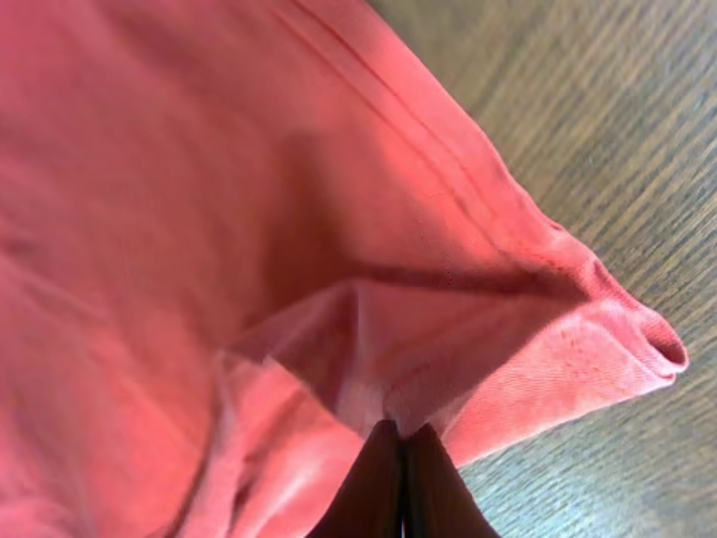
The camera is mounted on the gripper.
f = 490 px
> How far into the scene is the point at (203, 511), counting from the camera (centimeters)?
about 22.1 centimeters
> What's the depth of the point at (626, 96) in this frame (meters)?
about 0.091 meters
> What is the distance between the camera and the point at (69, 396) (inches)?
about 9.5 inches
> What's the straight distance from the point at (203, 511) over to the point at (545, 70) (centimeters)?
about 22.1 centimeters
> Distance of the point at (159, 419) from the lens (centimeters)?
about 21.3 centimeters
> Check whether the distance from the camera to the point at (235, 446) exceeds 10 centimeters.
yes
